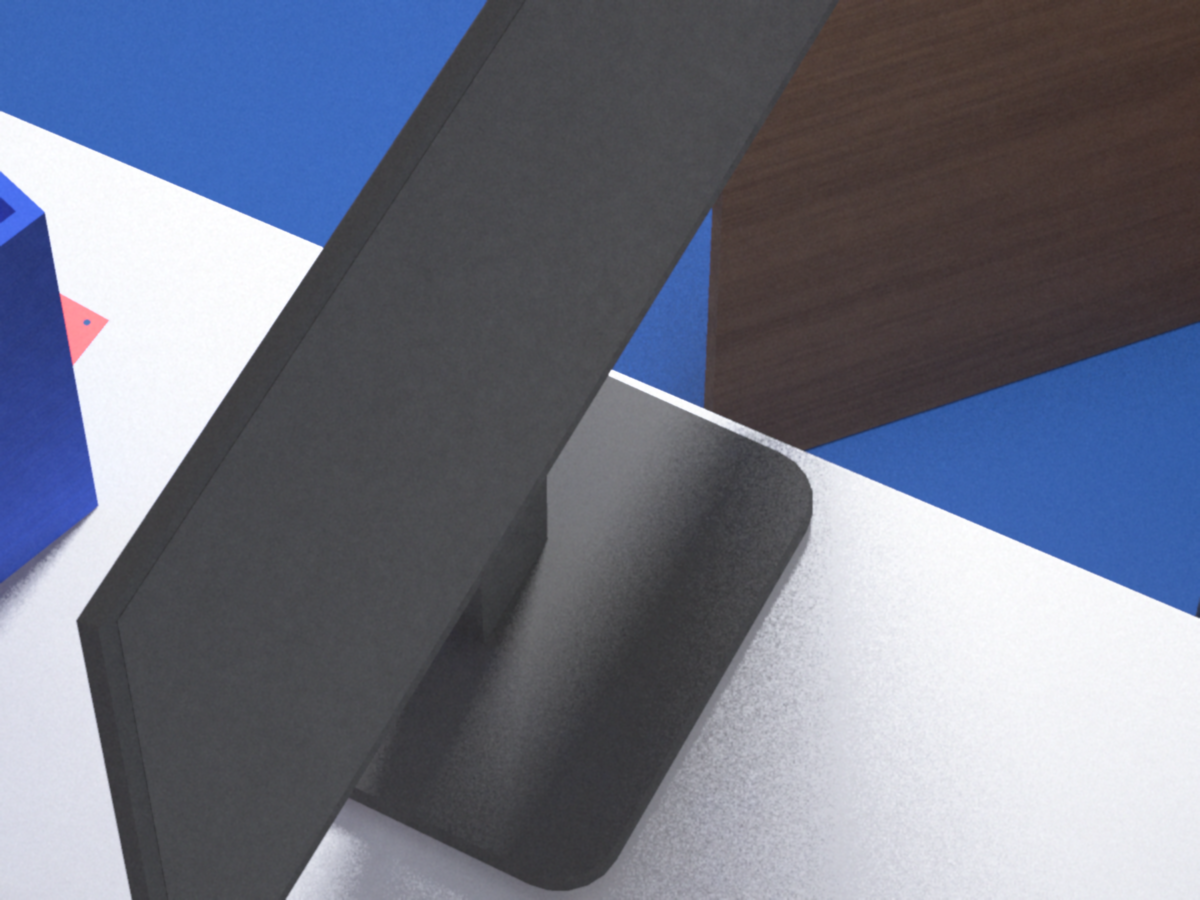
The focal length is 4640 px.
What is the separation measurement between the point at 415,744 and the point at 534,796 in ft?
0.174

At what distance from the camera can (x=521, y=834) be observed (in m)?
1.832

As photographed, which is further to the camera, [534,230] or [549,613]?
[549,613]

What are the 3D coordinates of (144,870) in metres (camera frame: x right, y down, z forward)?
(-0.152, 0.140, 1.545)

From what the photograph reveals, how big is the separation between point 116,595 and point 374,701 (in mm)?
324

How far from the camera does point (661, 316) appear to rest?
2.891 m

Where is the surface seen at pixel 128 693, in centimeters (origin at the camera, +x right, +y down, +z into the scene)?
(-14.7, 7.6, 145.2)

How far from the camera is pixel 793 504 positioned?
1.909 metres

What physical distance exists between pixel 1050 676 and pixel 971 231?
33.10 inches

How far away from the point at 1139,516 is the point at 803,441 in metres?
0.209

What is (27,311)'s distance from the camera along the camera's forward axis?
1.769 metres

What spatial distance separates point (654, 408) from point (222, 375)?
7.21 inches

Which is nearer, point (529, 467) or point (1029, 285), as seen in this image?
point (529, 467)

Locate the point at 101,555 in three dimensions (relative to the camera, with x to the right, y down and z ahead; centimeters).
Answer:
(-20.5, 4.3, 190.7)

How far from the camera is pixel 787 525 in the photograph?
1.904 meters

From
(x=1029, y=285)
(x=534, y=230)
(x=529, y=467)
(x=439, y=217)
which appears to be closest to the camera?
(x=439, y=217)

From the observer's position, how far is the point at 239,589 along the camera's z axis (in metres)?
1.511

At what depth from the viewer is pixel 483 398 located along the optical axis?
1684 millimetres

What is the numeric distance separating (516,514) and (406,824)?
138mm

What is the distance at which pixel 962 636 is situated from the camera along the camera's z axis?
188.9 centimetres

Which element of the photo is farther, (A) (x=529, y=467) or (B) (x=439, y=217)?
(A) (x=529, y=467)

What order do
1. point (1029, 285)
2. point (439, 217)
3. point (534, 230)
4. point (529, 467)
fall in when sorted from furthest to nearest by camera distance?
point (1029, 285), point (529, 467), point (534, 230), point (439, 217)

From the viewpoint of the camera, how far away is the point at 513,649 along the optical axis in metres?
1.874
